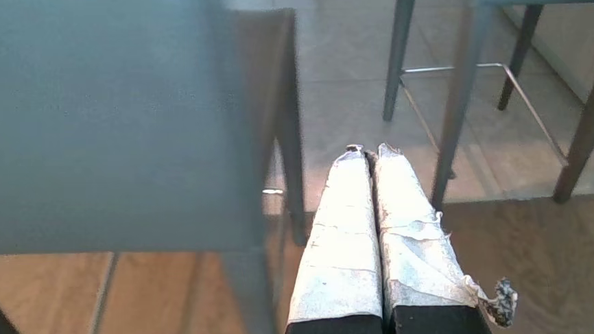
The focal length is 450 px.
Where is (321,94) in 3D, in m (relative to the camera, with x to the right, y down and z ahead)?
(0.083, -0.241, 1.493)

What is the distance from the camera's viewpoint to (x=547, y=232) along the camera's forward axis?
1.031 m

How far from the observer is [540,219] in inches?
41.72

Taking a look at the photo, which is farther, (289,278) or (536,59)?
(536,59)

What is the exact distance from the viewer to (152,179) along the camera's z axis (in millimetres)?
320

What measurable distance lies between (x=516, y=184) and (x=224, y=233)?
3.343 feet

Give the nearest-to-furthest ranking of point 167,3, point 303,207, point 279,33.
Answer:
point 167,3, point 279,33, point 303,207

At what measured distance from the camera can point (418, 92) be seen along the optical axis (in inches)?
58.31

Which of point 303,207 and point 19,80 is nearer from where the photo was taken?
point 19,80

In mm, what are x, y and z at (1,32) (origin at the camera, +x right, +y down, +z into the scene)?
(-155, -70, 245)

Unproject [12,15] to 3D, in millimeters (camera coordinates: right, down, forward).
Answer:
(-144, -77, 238)

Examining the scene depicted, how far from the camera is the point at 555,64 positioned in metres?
1.490

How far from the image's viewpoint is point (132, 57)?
0.253m

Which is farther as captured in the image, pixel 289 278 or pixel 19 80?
pixel 289 278

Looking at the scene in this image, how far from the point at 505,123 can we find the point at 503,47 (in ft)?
1.607

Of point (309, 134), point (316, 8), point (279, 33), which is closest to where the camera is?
point (279, 33)

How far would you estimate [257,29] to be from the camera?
598 mm

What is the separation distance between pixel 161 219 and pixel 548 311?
86.9cm

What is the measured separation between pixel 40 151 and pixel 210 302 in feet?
2.310

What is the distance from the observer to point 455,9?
1.937 metres

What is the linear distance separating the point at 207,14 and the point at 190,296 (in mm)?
820

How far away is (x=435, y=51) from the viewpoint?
168.8cm

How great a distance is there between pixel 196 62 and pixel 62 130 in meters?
0.106
